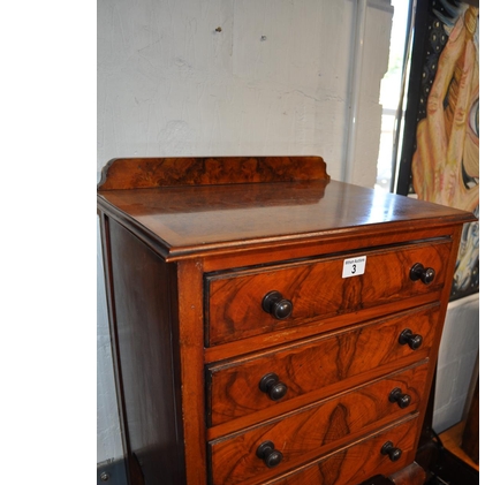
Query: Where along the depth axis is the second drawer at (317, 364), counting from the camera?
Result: Somewhere near 121.9 cm.
